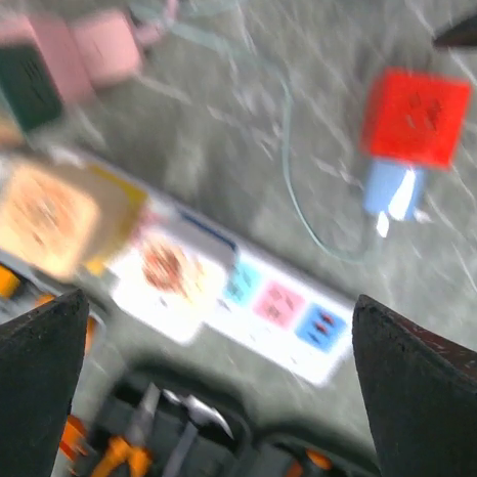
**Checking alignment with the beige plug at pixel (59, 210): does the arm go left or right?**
left

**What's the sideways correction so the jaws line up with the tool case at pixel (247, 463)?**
right 1.4 centimetres

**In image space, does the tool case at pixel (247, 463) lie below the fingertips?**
yes

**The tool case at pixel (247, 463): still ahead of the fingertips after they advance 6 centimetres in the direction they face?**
no

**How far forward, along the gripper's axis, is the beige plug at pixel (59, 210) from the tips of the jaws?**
approx. 9.6 centimetres

